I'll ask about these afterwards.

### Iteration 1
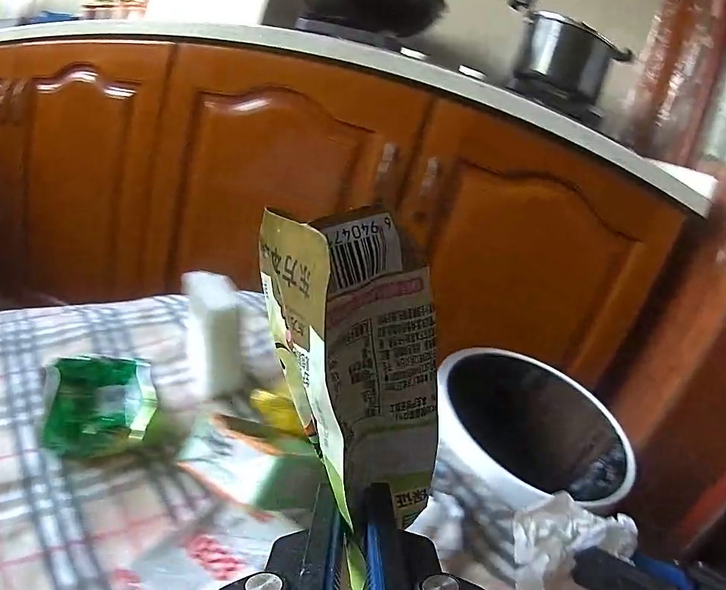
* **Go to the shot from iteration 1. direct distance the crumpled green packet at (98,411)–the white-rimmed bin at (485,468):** 26 cm
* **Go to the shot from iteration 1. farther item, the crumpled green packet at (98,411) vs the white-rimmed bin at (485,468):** The white-rimmed bin

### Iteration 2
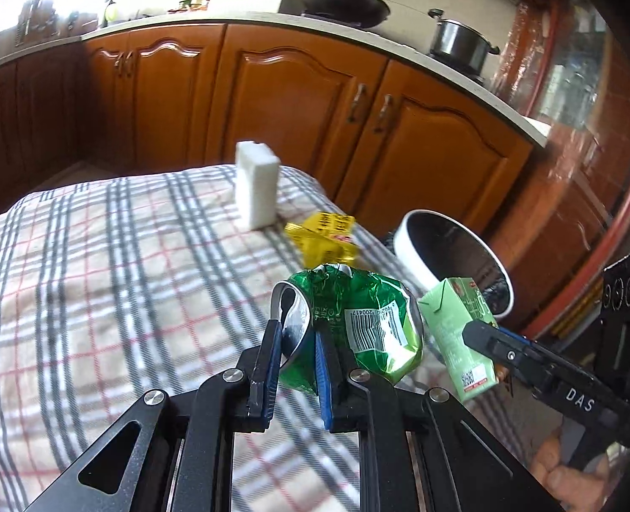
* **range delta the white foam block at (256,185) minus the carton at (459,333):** 7 cm

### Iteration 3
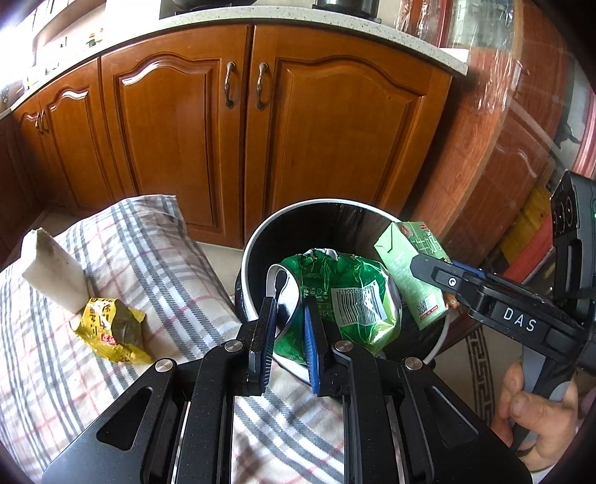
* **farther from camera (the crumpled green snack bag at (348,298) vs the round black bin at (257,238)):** The round black bin

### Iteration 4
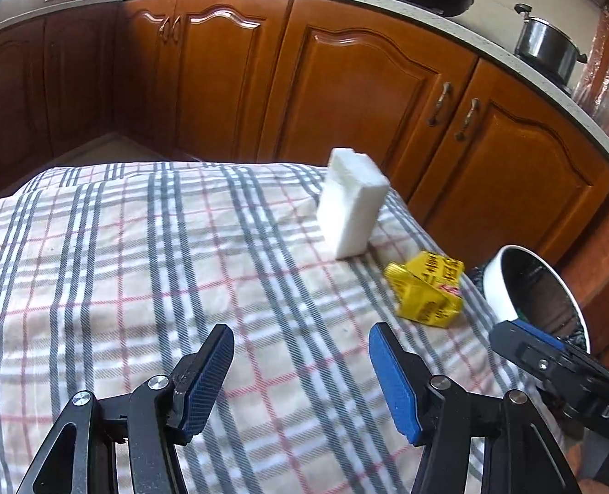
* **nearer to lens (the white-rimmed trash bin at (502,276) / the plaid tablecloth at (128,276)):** The plaid tablecloth
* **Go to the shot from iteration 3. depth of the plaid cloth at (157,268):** 18 cm
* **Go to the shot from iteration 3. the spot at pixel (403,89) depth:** 37 cm
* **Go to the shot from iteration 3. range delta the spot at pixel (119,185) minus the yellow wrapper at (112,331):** 52 cm
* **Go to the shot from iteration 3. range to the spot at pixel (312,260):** 13 cm
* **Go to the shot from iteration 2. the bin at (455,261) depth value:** 42 cm
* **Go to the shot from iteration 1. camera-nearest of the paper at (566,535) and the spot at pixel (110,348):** The paper at (566,535)
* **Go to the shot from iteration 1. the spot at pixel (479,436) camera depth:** 49 cm
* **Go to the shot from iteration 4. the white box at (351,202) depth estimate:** 19 cm
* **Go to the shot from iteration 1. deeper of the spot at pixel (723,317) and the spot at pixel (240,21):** The spot at pixel (240,21)
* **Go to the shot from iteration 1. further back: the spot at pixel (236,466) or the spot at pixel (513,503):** The spot at pixel (513,503)
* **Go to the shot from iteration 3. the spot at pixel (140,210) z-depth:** 25 cm
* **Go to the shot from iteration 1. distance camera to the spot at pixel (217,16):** 95 cm
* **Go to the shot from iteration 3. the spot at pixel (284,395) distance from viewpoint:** 13 cm
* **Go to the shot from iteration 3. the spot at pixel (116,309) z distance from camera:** 12 cm
